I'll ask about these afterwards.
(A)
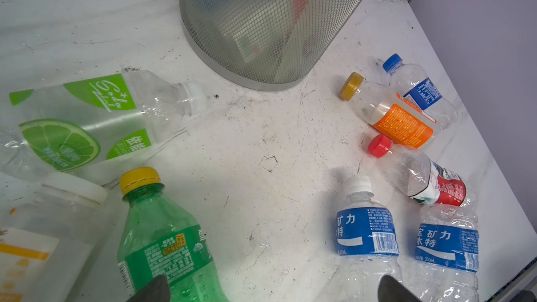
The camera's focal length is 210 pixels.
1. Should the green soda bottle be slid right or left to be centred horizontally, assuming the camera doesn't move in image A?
right
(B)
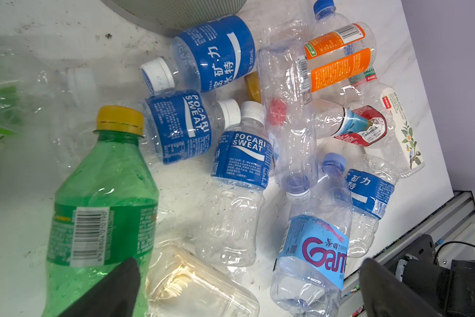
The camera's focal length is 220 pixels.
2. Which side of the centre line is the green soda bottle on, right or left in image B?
left
